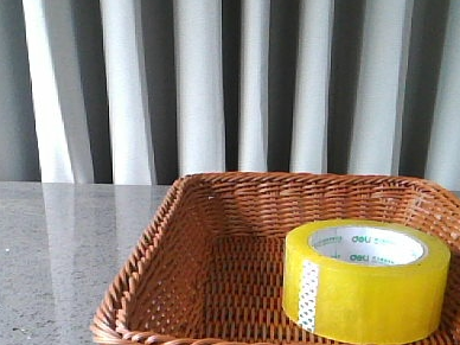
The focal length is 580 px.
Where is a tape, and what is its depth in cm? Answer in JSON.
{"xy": [364, 280], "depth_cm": 34.6}
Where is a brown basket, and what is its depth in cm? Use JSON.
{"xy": [193, 300], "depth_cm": 40.7}
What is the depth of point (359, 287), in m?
0.347
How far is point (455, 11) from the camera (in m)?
0.714
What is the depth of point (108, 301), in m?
0.286
